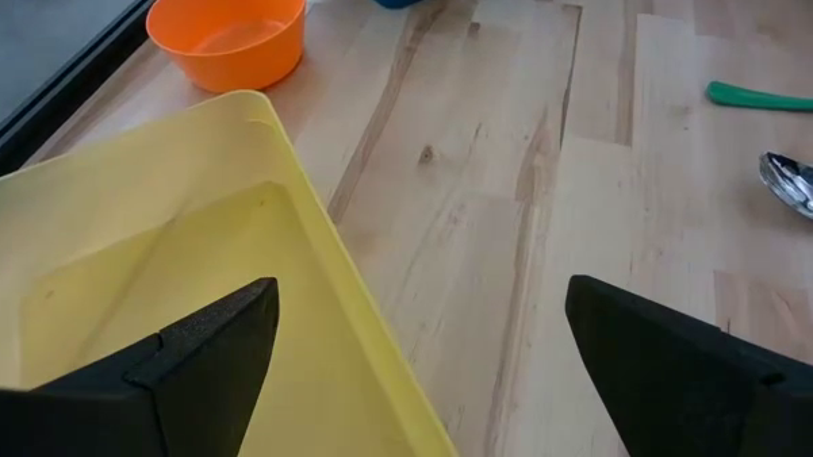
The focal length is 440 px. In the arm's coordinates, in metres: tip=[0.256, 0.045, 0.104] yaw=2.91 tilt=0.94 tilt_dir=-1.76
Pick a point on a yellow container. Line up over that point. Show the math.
Yellow container: pixel (152, 268)
Where the gripper would land: (423, 397)
Gap right in the picture ≈ -0.156 m
Gap up in the picture ≈ 0.075 m
Picture right, in the arm's axes = (cos(yaw), sin(yaw)) = (cos(2.91), sin(2.91)) = (-0.973, 0.230)
Picture up, in the arm's axes = (-sin(yaw), cos(yaw)) = (-0.230, -0.973)
Move = gap right · picture right + gap up · picture up = -0.156 · (-0.973, 0.230) + 0.075 · (-0.230, -0.973) = (0.135, -0.109) m
New position = tip + move = (0.256, 0.045) + (0.135, -0.109) = (0.391, -0.064) m
Distance to move = √(0.135² + (-0.109)²) = 0.174 m
Lined up to begin with (within 0.02 m)? 0.174 ≥ 0.02, so no
